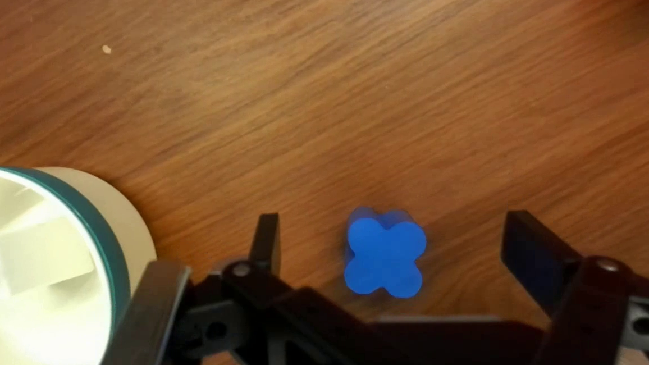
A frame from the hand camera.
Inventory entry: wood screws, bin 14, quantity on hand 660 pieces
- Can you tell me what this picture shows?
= A dark robot gripper is held open over a wooden surface with a blue four-lobed block between its fingers and a round cream-coloured container with a teal band on the left.
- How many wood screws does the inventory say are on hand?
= The inventory lists 660 pieces on hand.
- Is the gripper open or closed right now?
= Open
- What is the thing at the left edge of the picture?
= A round cream container with a teal band
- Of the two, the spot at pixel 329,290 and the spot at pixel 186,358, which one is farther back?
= spot at pixel 329,290
